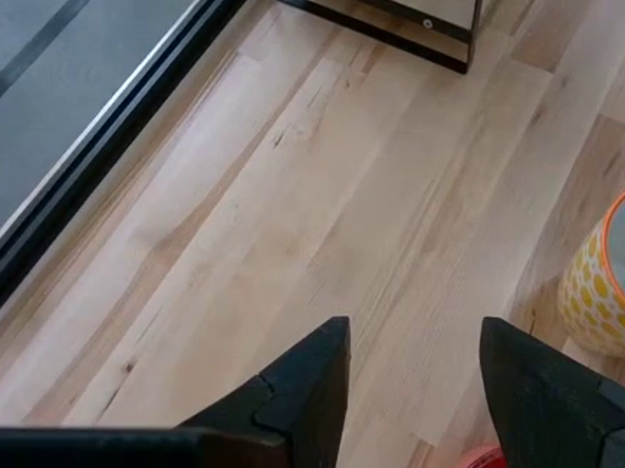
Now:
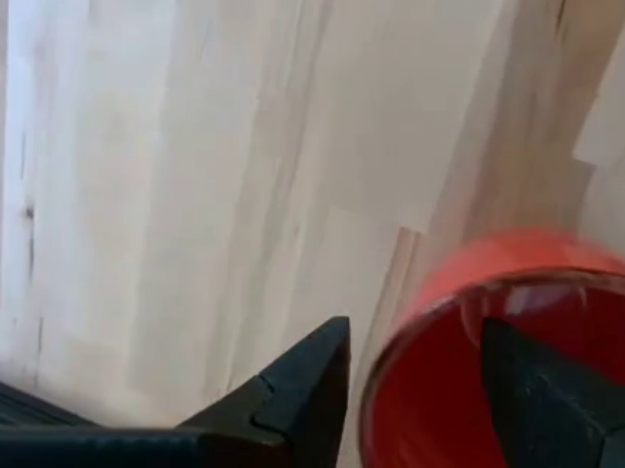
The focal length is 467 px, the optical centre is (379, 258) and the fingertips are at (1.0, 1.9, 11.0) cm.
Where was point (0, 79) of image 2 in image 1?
[160, 276]
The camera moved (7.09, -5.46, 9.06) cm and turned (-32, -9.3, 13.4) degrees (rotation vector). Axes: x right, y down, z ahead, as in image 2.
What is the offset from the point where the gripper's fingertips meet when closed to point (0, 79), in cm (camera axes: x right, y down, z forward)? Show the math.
Same point in image 1: (160, 276)
Lens distortion: small
Corrected for the turn = (160, 276) rotated by (32, 9.3, -13.4) degrees = (207, 49)
Shift in x = 207 - 0 = 207 px
Pixels from centre = 207 - 379 = -172 px
Depth = (focal length * move right - pixels from centre * move ahead) / shift = (467 * 7.09 - (-172) * 9.06) / 207 = (3311.03 - (-1558.32)) / 207 = 4869.35 / 207 = 23.5 cm
Right of the camera ≈ -19.3 cm
Down from the camera ≈ -9.1 cm
From the fingertips = (right, down, depth) - fingertips = (-19.3, -9.1, 23.5) - (1.0, 1.9, 11.0) = (-20.3, -11.0, 12.5) cm
If I closed now, would that point be between the fingertips? no
